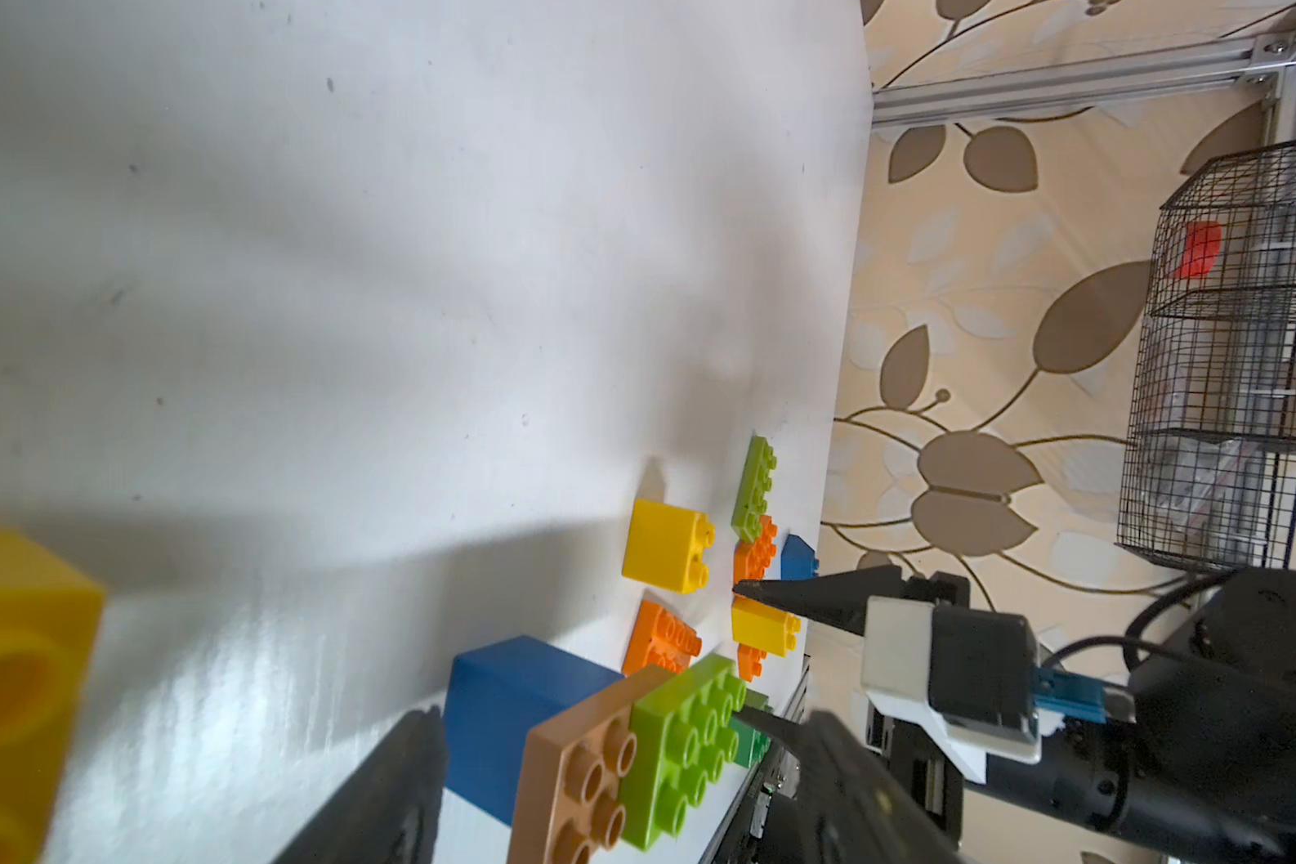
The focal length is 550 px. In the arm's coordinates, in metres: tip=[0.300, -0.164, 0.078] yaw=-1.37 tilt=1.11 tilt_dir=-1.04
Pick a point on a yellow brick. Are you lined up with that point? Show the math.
Yellow brick: at (670, 534)
Spot straight below the gripper: (370, 642)
Gap right in the picture ≈ 0.124 m
Gap up in the picture ≈ -0.013 m, after correcting for the viewing angle (in raw pixels, the point is above the landing spot)
Picture right, in the arm's axes = (cos(yaw), sin(yaw)) = (cos(-1.37), sin(-1.37)) = (0.199, -0.980)
Picture up, in the arm's axes = (-sin(yaw), cos(yaw)) = (0.980, 0.199)
Move = gap right × picture right + gap up × picture up = 0.124 × (0.199, -0.980) + (-0.013) × (0.980, 0.199) = (0.012, -0.124) m
New position = tip + move = (0.300, -0.164) + (0.012, -0.124) = (0.312, -0.288) m
Distance to move = √(0.012² + (-0.124)²) = 0.125 m
Lined up (within 0.02 m)? 0.125 ≥ 0.02, so no
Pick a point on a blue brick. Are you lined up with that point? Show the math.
Blue brick: at (518, 681)
Spot straight below the gripper: (370, 642)
Gap right in the picture ≈ 0.028 m
Gap up in the picture ≈ -0.019 m
Picture right, in the arm's axes = (cos(yaw), sin(yaw)) = (cos(-1.37), sin(-1.37)) = (0.199, -0.980)
Picture up, in the arm's axes = (-sin(yaw), cos(yaw)) = (0.980, 0.199)
Move = gap right × picture right + gap up × picture up = 0.028 × (0.199, -0.980) + (-0.019) × (0.980, 0.199) = (-0.013, -0.031) m
New position = tip + move = (0.300, -0.164) + (-0.013, -0.031) = (0.287, -0.195) m
Distance to move = √((-0.013)² + (-0.031)²) = 0.034 m
Lined up (within 0.02 m)? 0.034 ≥ 0.02, so no
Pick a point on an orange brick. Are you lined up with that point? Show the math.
Orange brick: at (664, 643)
Spot straight below the gripper: (370, 642)
Gap right in the picture ≈ 0.144 m
Gap up in the picture ≈ -0.070 m
Picture right, in the arm's axes = (cos(yaw), sin(yaw)) = (cos(-1.37), sin(-1.37)) = (0.199, -0.980)
Picture up, in the arm's axes = (-sin(yaw), cos(yaw)) = (0.980, 0.199)
Move = gap right × picture right + gap up × picture up = 0.144 × (0.199, -0.980) + (-0.070) × (0.980, 0.199) = (-0.040, -0.155) m
New position = tip + move = (0.300, -0.164) + (-0.040, -0.155) = (0.260, -0.319) m
Distance to move = √((-0.040)² + (-0.155)²) = 0.160 m
Lined up (within 0.02 m)? 0.160 ≥ 0.02, so no
